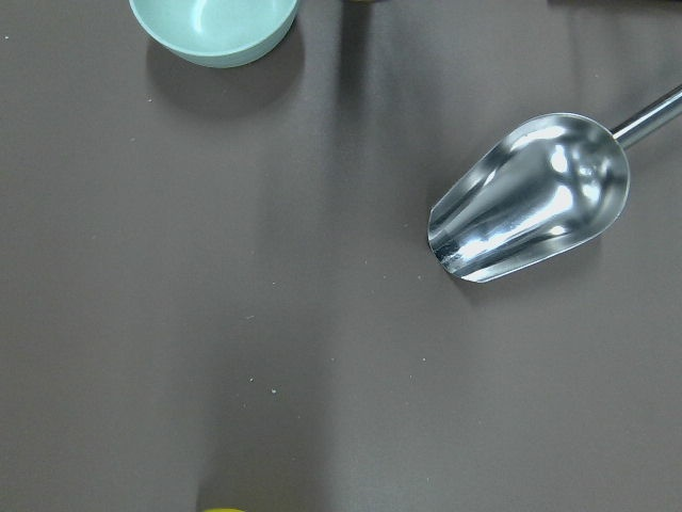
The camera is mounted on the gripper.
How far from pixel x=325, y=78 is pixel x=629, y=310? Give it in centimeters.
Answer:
The distance is about 30.3 centimeters.
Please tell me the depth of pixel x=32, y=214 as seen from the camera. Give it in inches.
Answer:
I'd estimate 15.8 inches.
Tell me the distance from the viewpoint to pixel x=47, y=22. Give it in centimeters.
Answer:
That's 42.7 centimeters.
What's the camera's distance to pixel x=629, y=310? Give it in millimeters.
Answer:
It's about 377 millimeters away.
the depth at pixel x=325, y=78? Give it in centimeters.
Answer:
The camera is 41.2 centimeters from pixel x=325, y=78.
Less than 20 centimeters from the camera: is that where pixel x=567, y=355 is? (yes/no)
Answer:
no
